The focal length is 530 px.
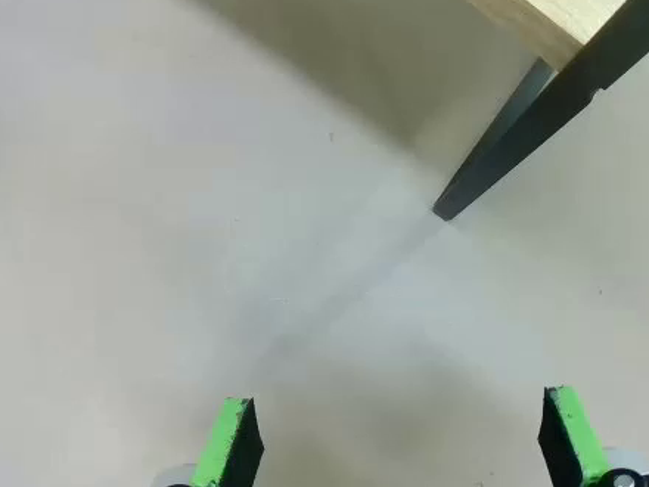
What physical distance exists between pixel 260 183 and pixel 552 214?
0.508ft

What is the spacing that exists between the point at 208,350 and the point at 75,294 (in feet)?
0.250

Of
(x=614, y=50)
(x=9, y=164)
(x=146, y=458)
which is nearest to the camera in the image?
(x=614, y=50)

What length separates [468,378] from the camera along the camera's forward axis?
25.1 centimetres

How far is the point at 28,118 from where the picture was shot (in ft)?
0.879

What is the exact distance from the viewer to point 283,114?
272 millimetres

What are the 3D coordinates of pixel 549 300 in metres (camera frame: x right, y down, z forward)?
(0.117, 0.030, 0.258)

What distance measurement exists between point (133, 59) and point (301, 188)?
0.123m

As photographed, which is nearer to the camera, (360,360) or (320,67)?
(360,360)

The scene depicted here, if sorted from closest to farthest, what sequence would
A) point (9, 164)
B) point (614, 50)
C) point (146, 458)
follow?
point (614, 50) < point (146, 458) < point (9, 164)

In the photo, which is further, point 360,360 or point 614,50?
point 360,360

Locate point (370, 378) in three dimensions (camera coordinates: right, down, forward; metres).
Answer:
(0.022, 0.065, 0.250)

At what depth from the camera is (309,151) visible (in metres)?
0.269

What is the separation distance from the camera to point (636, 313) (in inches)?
10.18

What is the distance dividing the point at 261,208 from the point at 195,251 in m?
0.039

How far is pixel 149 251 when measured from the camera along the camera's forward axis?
10.14 inches

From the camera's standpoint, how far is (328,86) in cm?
27.6

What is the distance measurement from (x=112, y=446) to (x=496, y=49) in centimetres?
30.1

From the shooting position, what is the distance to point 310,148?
26.9 centimetres

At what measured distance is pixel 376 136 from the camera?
0.271m

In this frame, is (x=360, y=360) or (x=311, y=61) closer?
(x=360, y=360)

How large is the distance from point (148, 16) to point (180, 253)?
0.142 m

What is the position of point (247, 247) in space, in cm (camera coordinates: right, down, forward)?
(-3.8, 0.2, 25.9)
